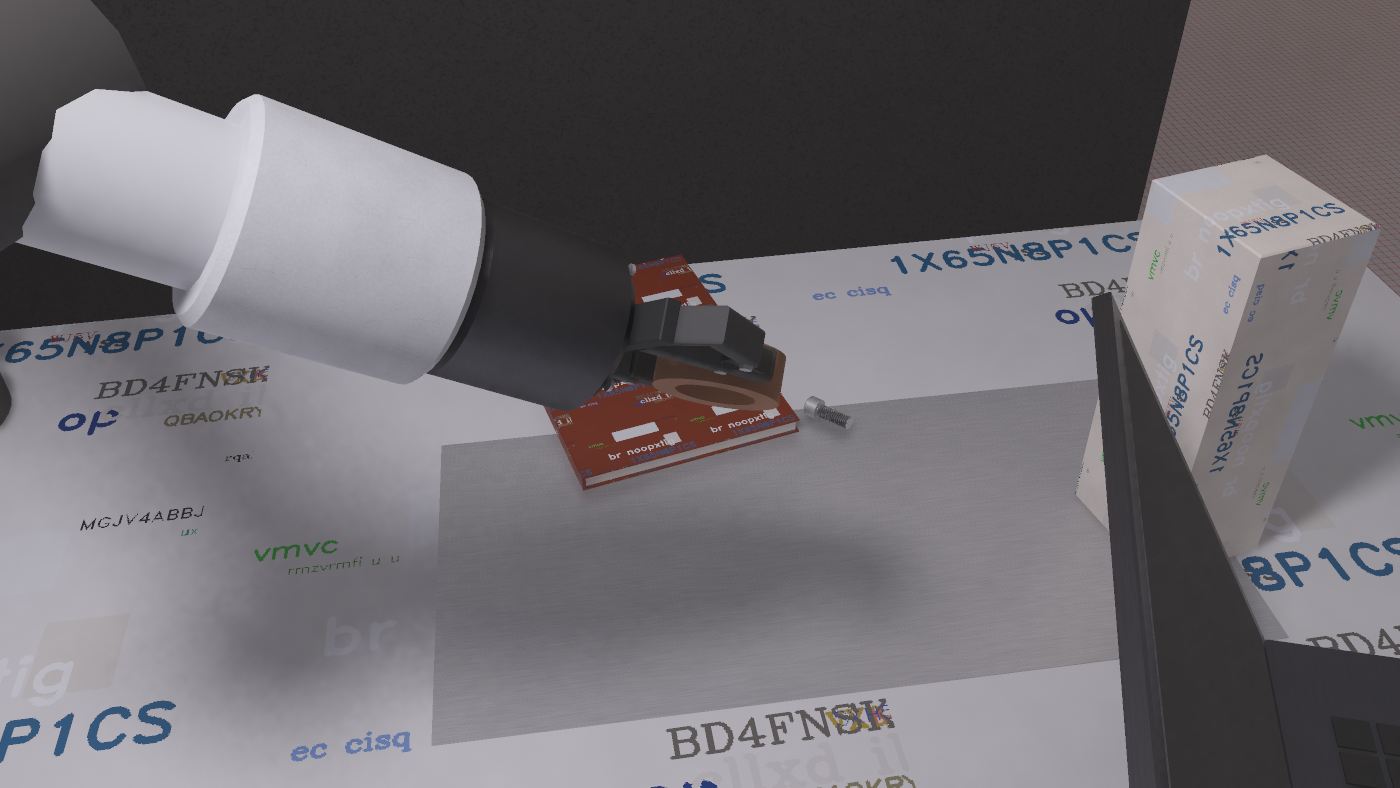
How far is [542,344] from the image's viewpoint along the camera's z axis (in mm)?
404

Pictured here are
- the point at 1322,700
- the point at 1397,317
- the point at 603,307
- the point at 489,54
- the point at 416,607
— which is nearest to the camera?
the point at 603,307

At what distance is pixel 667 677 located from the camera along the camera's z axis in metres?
0.58

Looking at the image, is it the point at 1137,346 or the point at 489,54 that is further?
the point at 489,54

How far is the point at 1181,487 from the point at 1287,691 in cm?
14.1

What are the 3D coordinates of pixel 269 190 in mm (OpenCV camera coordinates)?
(-122, -57, 344)

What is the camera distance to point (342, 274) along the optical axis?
35.9 centimetres

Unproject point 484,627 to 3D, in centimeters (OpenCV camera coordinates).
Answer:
(-10.8, 11.7, 60.9)

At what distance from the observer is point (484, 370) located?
405 millimetres

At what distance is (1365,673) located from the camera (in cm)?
56.7

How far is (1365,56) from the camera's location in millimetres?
2650

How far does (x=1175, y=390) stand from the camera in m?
0.57

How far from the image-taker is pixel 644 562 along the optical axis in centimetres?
64.2

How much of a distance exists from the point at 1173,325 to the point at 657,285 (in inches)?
14.36

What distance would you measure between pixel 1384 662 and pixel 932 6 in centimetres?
65.5

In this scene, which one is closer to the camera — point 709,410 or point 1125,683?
point 1125,683

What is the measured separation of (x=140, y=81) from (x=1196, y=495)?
1.419 feet
